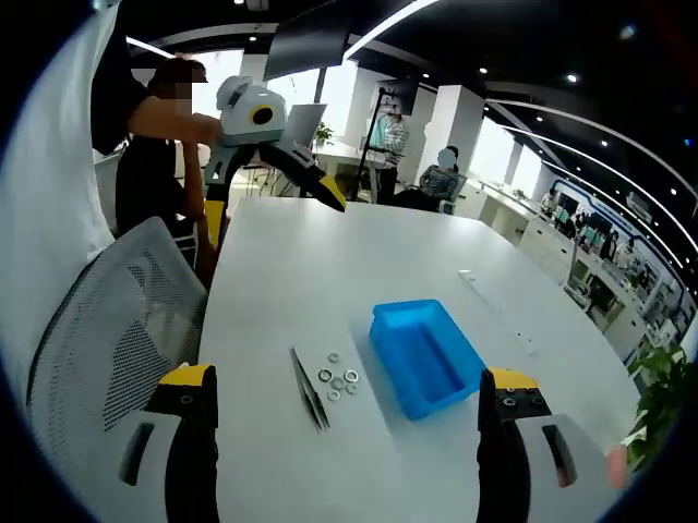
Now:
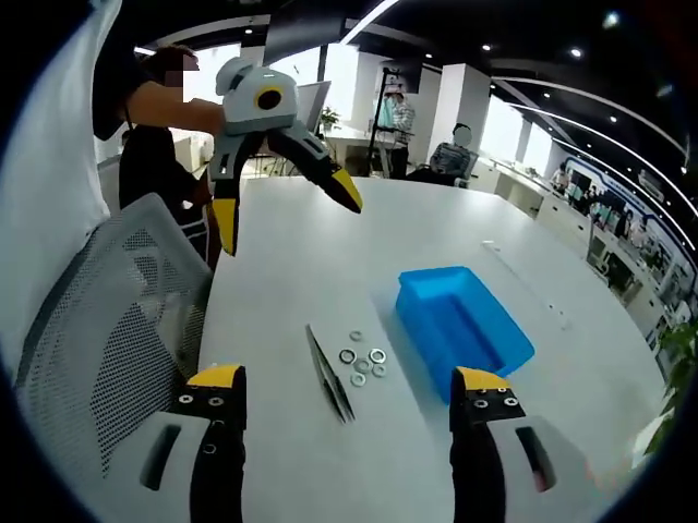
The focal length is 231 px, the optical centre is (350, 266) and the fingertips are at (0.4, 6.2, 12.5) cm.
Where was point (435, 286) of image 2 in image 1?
[406, 316]
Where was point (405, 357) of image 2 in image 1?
[375, 379]
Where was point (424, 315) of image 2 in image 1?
[394, 343]
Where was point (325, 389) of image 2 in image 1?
[305, 402]
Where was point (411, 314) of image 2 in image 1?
[383, 341]
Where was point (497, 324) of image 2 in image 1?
[460, 353]
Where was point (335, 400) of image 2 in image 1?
[314, 412]
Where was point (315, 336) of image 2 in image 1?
[299, 357]
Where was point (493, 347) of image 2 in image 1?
[456, 373]
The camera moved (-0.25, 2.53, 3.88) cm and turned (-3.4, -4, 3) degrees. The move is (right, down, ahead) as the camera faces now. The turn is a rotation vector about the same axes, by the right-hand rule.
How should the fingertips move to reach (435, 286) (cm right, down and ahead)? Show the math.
In image 1: (406, 316)
Lens distortion: too large to triangulate
Depth by eye ≈ 30.8 cm
Right of the camera ≈ 12.0 cm
Down from the camera ≈ 2.7 cm
From the fingertips = (right, down, depth) - fingertips = (12.0, 2.7, 30.8) - (0.4, 6.2, 12.5) = (11.6, -3.5, 18.3) cm
Would the fingertips close on that exact spot? no
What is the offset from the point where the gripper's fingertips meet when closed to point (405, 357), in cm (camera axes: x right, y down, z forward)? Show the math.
In image 1: (375, 379)
Lens distortion: small
Corrected for the turn = (375, 379) rotated by (3.4, 4, -3) degrees = (396, 362)
Parallax in x = 396 - 405 = -9 px, too small to triangulate
Depth by eye ≈ 24.2 cm
Right of the camera ≈ 6.2 cm
Down from the camera ≈ 10.4 cm
From the fingertips = (right, down, depth) - fingertips = (6.2, 10.4, 24.2) - (0.4, 6.2, 12.5) = (5.8, 4.2, 11.7) cm
Would the fingertips close on that exact spot? no
